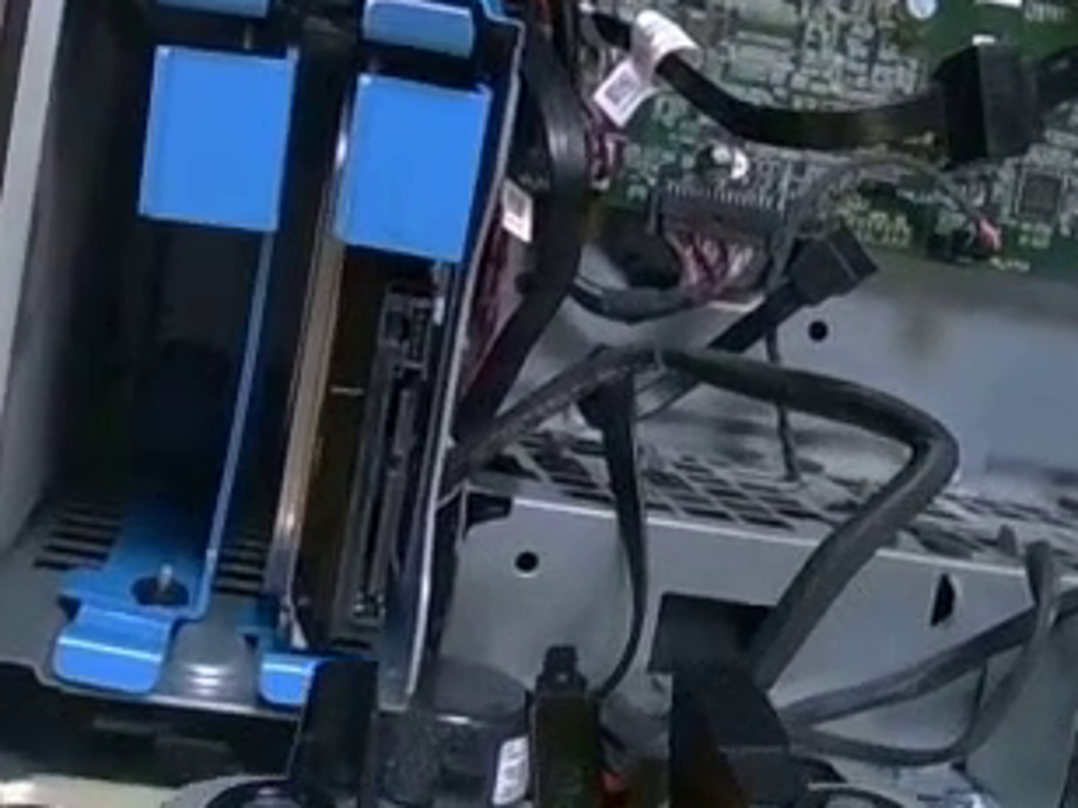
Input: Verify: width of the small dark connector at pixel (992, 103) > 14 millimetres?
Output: Yep.
